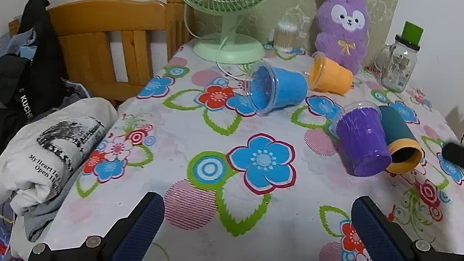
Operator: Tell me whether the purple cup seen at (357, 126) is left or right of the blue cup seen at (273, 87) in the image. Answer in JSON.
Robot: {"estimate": "right"}
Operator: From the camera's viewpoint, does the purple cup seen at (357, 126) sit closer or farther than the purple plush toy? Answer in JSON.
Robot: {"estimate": "closer"}
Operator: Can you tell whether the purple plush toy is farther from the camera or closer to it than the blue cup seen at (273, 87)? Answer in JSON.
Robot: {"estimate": "farther"}
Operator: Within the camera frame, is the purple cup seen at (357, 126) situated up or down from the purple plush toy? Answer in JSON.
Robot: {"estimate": "down"}
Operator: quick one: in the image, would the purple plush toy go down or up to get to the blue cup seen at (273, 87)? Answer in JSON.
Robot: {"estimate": "down"}
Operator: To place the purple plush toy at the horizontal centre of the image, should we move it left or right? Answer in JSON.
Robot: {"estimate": "left"}
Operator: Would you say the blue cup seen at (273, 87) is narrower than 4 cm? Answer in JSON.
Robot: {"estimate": false}
